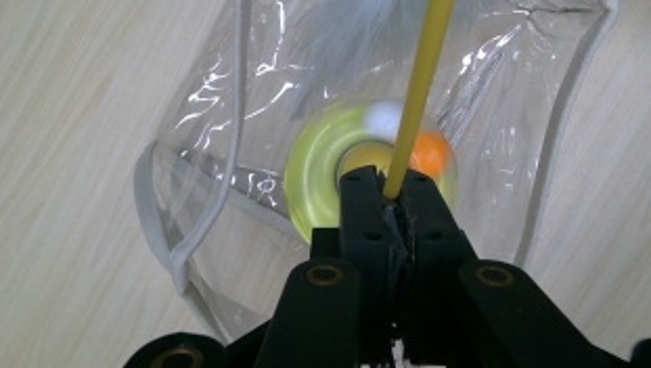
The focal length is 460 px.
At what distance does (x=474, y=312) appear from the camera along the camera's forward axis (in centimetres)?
6.6

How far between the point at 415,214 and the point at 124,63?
34.3 cm

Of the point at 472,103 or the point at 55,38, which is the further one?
the point at 55,38

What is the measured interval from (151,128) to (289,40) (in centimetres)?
13.1

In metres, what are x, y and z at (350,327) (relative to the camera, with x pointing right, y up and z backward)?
(0.003, -0.020, -0.062)

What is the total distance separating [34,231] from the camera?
1.251ft

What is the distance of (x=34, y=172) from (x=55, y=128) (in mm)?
40

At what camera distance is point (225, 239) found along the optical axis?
369mm

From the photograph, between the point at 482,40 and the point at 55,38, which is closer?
the point at 482,40

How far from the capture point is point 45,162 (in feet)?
1.239

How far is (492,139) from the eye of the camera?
1.144 ft

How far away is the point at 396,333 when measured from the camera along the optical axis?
9.0 cm

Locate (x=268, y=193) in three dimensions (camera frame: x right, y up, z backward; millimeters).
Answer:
(-44, -7, -362)

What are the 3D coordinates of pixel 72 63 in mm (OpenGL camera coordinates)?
(-204, 97, -372)

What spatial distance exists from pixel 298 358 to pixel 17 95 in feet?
1.361

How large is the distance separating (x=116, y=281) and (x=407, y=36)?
30.6 centimetres

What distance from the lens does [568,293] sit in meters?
0.351

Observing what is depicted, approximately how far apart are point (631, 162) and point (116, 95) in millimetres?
410

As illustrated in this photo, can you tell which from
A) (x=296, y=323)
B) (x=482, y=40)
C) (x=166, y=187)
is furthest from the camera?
(x=166, y=187)

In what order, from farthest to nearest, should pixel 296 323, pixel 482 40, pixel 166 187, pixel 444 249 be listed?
pixel 166 187 > pixel 482 40 > pixel 444 249 > pixel 296 323

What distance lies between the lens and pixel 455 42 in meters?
0.347

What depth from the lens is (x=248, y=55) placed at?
1.178 feet

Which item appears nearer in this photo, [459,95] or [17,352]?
[459,95]
